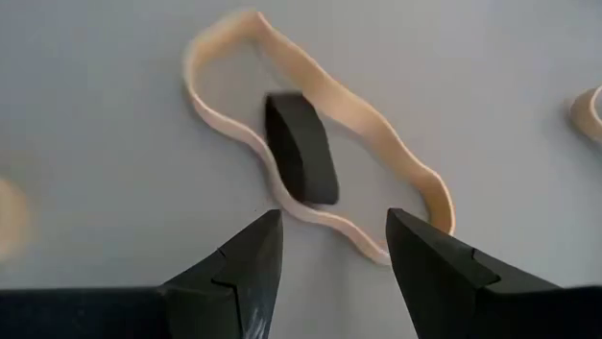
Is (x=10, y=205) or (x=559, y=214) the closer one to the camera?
(x=10, y=205)

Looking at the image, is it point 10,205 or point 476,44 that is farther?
point 476,44

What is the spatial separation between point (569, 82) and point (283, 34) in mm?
194

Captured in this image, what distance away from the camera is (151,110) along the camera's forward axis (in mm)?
144

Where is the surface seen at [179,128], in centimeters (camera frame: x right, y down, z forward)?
(-5.6, -1.9, 14.4)

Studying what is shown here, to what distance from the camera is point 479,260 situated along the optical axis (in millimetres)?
67

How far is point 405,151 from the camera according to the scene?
0.15 metres

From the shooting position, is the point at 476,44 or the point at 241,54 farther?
the point at 476,44

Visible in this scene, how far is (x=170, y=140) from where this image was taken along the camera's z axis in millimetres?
141

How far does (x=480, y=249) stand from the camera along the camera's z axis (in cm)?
15.0

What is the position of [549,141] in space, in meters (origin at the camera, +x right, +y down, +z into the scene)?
(0.150, -0.017, 0.183)

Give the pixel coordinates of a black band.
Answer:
(301, 148)

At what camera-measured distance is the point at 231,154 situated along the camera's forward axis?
0.14 m

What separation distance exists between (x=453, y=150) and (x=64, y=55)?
199 millimetres

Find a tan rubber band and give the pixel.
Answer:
(327, 220)

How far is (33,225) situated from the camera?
0.394 ft

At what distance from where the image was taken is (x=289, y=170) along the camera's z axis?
135 mm

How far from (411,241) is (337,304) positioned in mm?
60
